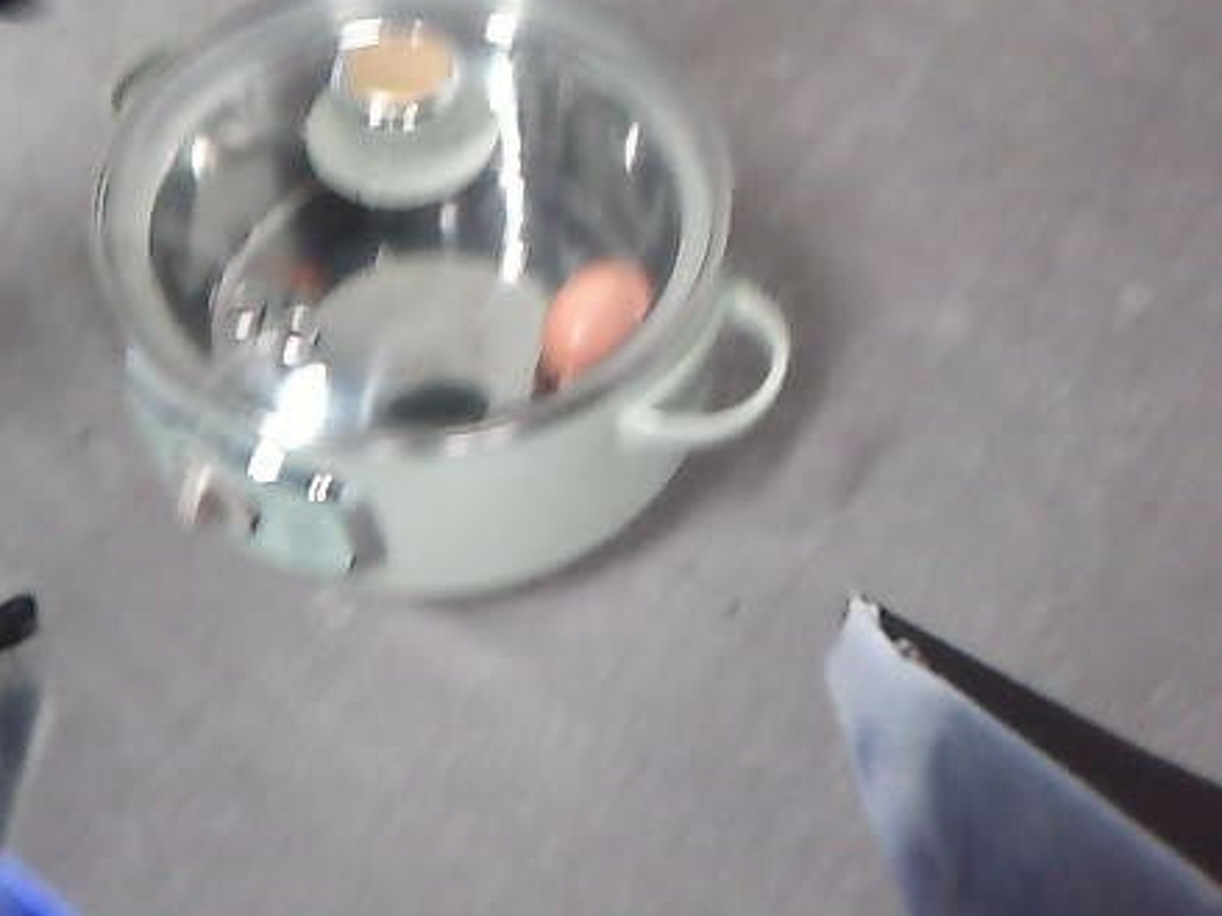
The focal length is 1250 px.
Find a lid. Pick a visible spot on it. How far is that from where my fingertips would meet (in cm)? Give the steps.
Where the fingertips would meet: at (444, 627), depth ≈ 13.4 cm
Lid: at (432, 251), depth ≈ 60.4 cm
Ahead = object depth − fingertip depth = 60.4 − 13.4 = 47.0 cm
Right of the fingertips ≈ -0.6 cm
Down from the fingertips ≈ -9.0 cm
Total distance = √(ahead² + right² + down²) = √(47.0² + (-0.6)² + (-9.0)²) = 47.9 cm
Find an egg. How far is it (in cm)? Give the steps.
Location: (599, 307)
Opposite edges: (541, 366), (639, 267)
Size in the image = √((639 − 541)² + (366 − 267)²) = 139 px
True size ≈ 5.8 cm
Depth = focal length × true size ÷ size in the image = 1250 × 5.8 ÷ 139 = 52.2 cm
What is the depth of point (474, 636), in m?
0.517
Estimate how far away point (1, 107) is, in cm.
70.0
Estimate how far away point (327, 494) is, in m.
0.430
